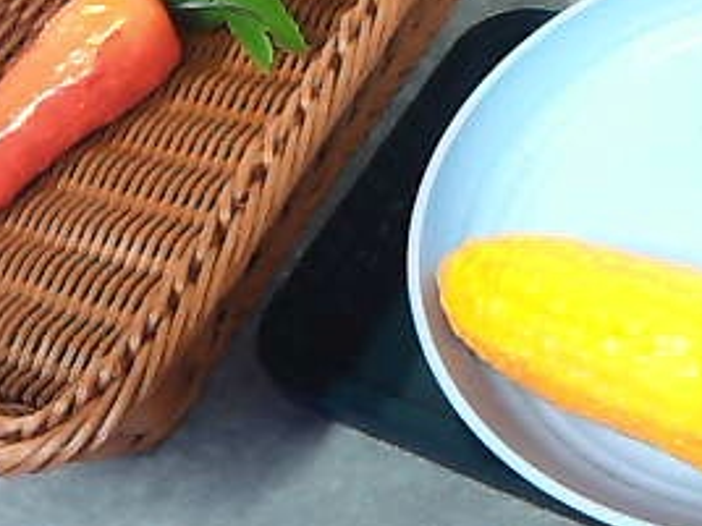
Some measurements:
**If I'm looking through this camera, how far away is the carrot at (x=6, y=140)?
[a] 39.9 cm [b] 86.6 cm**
[a]

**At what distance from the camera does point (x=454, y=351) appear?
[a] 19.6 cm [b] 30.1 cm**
[b]

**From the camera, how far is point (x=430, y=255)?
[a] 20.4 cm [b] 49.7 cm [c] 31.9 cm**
[c]

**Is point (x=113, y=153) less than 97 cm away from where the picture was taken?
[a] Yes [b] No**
[a]

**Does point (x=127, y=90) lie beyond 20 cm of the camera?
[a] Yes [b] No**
[a]

